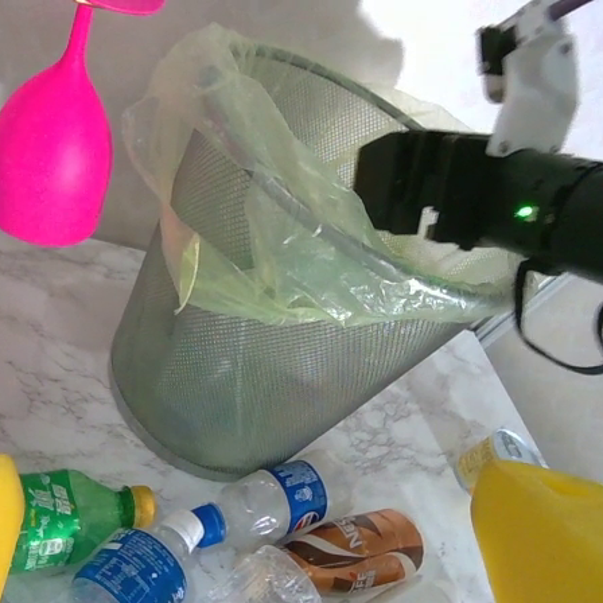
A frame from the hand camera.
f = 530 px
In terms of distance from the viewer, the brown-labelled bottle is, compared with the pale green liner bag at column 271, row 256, farther.
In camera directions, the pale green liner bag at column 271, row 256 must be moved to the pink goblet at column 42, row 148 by 13.5 centimetres left, 7.1 centimetres up and 4.6 centimetres forward.
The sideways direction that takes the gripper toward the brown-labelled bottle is right.
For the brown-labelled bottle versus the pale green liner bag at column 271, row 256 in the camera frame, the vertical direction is down.
